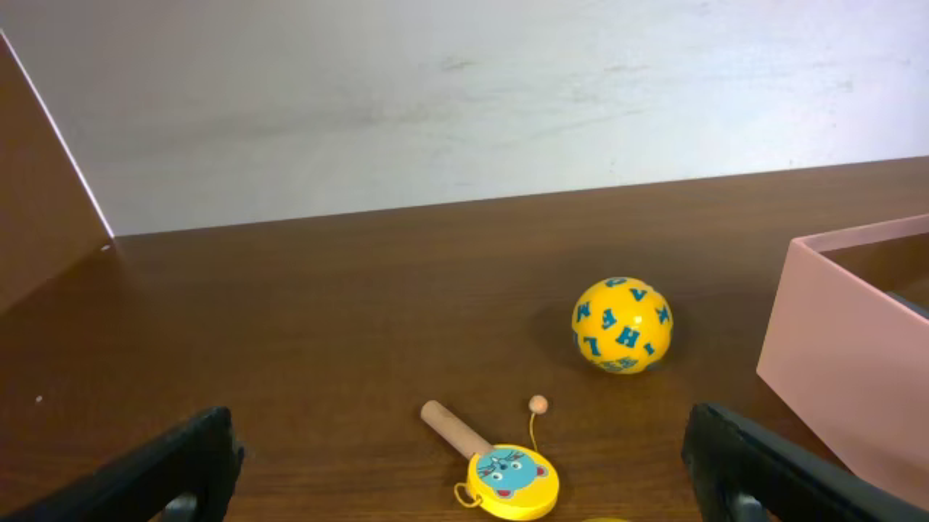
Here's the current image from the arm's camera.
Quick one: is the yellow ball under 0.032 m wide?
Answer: no
